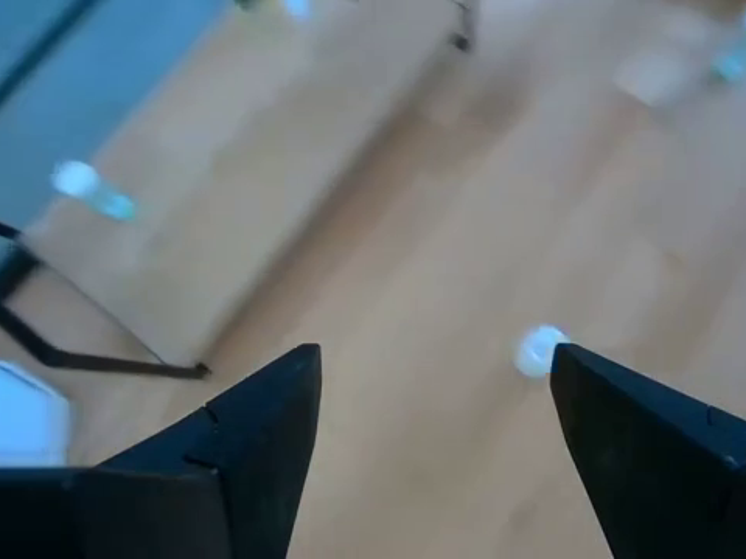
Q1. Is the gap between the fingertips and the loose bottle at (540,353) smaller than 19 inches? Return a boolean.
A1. True

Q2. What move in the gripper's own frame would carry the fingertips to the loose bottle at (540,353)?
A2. Right: 3.8 inches, down: 4.5 inches, forward: 8.8 inches

